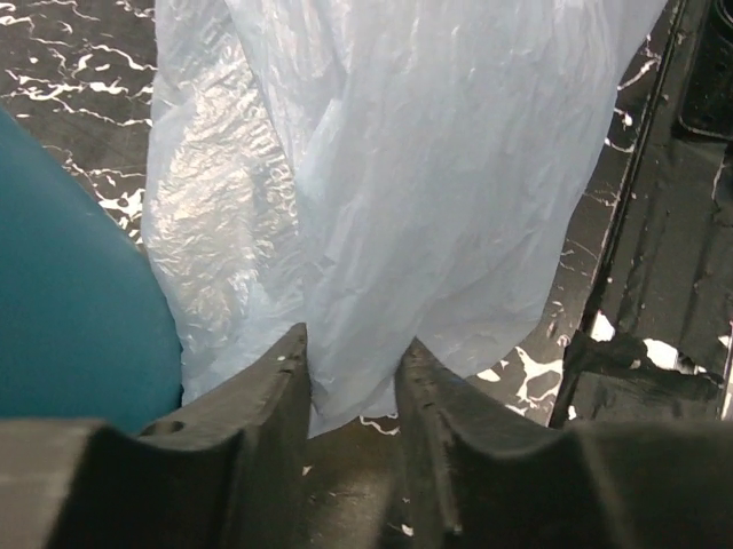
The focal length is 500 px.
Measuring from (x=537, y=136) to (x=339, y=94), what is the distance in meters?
0.047

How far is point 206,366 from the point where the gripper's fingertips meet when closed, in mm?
103

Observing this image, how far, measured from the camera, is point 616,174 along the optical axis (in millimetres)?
280

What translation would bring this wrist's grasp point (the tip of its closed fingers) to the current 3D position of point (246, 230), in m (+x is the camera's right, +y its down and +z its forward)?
(-0.047, -0.038, 0.065)

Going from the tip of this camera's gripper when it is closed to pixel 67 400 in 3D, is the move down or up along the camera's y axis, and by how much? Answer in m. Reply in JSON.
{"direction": "down", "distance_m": 0.020}

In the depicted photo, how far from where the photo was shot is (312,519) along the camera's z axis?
226mm

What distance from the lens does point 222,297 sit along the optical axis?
0.216 m

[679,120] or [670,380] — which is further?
[679,120]

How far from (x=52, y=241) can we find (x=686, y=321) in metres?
0.271

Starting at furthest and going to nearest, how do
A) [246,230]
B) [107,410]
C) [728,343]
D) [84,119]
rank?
[84,119] > [728,343] > [246,230] > [107,410]

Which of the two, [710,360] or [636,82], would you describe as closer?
[710,360]

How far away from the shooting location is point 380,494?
0.745 feet

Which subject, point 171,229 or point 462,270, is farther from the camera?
point 171,229

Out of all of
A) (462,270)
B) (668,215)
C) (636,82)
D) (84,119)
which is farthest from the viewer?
(84,119)

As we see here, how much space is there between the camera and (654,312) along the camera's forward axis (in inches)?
9.66

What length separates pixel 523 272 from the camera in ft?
0.444

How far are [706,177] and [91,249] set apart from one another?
0.303 metres

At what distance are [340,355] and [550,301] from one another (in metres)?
0.168

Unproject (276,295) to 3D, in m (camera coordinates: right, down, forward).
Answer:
(-0.037, 0.009, 0.202)

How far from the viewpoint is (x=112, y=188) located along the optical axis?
32.5 cm

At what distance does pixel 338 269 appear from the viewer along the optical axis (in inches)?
4.39

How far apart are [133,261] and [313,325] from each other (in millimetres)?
128

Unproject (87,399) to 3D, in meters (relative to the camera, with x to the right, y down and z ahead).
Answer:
(-0.091, 0.041, 0.160)

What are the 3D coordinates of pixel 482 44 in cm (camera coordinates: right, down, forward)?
(2.4, -4.8, 10.3)

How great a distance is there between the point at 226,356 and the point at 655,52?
0.313m

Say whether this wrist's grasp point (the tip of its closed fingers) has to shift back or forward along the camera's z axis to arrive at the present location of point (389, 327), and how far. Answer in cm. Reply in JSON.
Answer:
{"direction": "back", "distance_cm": 2.8}

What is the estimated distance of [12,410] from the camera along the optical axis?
129mm
